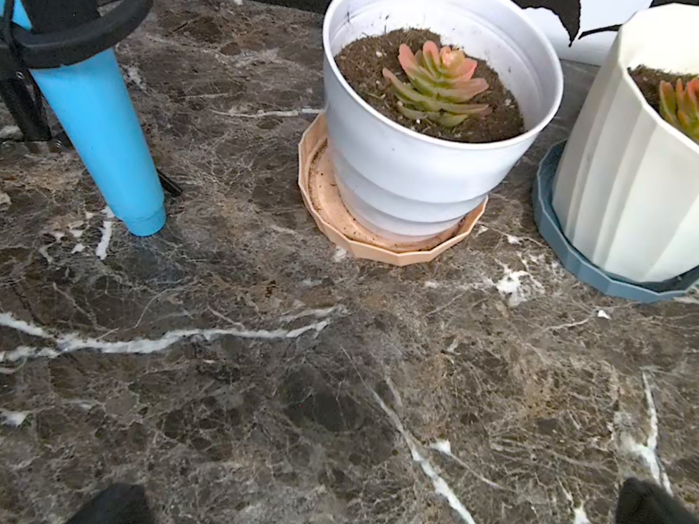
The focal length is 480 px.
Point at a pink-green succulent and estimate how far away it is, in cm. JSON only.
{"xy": [443, 84], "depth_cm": 26.7}
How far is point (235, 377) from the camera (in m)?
0.265
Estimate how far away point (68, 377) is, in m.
0.253
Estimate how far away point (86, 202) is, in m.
0.309
